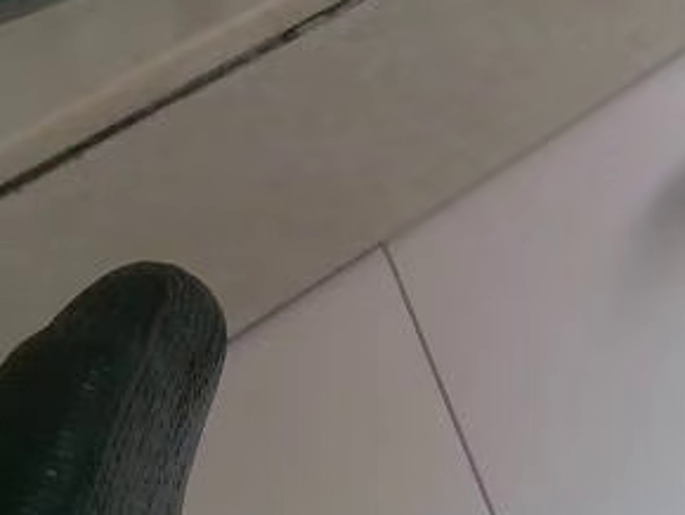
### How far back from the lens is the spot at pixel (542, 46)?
27.0 cm

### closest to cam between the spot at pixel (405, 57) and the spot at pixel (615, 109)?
The spot at pixel (405, 57)

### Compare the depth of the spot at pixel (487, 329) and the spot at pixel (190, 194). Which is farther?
The spot at pixel (487, 329)

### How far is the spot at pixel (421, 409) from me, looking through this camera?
31.5 cm

